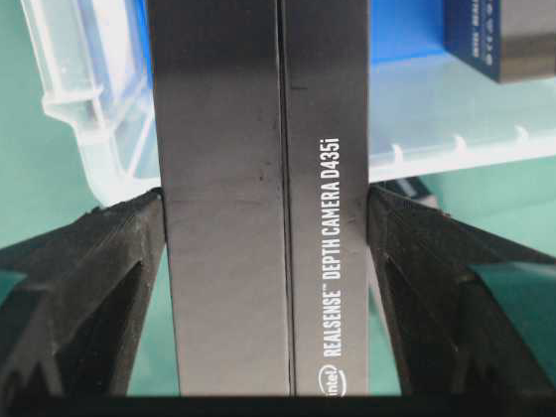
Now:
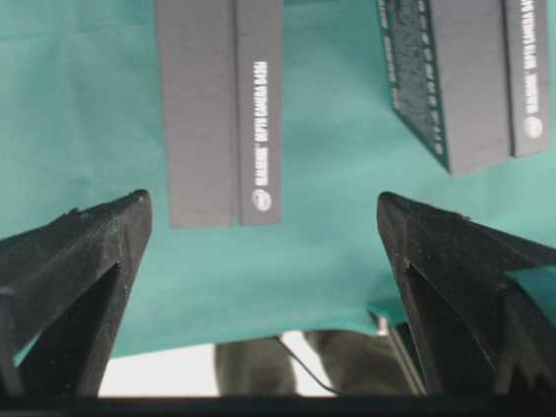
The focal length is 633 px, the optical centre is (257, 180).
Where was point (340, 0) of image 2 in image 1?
hidden
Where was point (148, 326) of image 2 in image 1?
out of view
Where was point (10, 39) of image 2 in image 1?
hidden
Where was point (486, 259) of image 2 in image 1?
on the gripper
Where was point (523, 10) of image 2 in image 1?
hidden
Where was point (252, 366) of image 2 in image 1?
out of view
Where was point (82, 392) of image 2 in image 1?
on the gripper
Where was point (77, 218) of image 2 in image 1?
on the gripper
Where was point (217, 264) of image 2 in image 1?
out of view
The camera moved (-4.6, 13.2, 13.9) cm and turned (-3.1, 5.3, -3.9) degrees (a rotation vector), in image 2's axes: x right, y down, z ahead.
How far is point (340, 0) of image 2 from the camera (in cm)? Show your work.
In image 1: hidden, so can't triangulate
Depth ≈ 36.5 cm
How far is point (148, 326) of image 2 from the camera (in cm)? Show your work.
In image 1: out of view, so can't triangulate
Depth ≈ 44.4 cm
